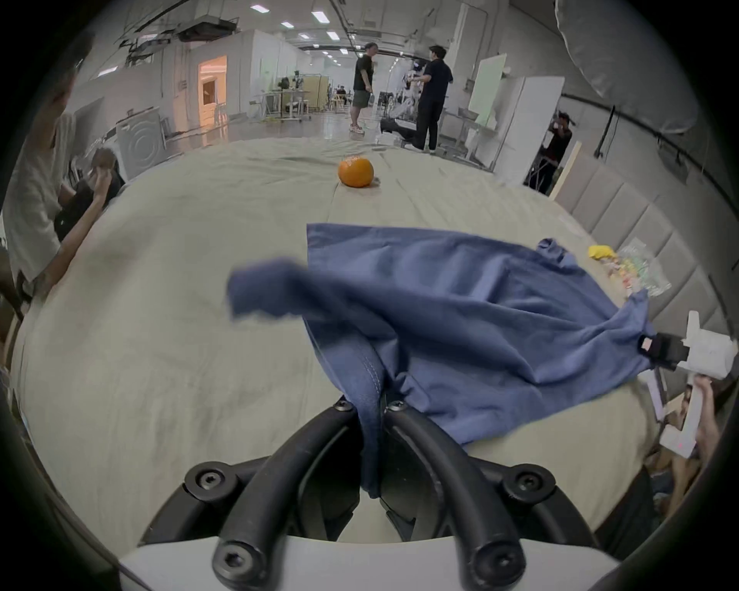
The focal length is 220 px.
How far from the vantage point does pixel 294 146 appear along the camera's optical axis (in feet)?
1.874

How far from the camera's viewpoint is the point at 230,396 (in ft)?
0.466

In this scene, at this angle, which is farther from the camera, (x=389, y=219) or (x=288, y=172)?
(x=288, y=172)

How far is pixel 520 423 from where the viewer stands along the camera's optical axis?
14.8 centimetres

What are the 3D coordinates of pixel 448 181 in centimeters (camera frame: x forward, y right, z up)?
(53.0, 21.8, 31.8)

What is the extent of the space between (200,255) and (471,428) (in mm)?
348

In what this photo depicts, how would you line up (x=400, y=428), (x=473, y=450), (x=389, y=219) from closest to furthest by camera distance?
(x=400, y=428) < (x=473, y=450) < (x=389, y=219)

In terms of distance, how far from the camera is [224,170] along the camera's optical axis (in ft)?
1.368

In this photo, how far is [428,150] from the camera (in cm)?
289.4

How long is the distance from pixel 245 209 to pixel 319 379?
11.82 inches

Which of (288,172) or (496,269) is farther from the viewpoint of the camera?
(288,172)

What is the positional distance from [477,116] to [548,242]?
364.3cm

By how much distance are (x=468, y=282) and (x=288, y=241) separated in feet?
0.747

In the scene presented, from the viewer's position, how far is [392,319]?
0.169 m

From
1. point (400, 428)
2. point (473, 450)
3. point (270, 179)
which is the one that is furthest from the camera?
point (270, 179)

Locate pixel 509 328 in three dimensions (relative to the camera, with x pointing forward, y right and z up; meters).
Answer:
(0.186, 0.137, -0.031)

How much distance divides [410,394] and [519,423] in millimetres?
118

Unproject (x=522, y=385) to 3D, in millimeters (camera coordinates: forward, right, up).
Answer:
(159, 140, -82)

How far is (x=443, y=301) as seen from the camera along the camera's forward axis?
17.6 centimetres

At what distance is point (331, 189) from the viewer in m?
0.377

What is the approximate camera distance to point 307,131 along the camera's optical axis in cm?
306.4

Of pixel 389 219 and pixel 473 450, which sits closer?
pixel 473 450

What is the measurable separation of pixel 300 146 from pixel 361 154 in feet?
0.679
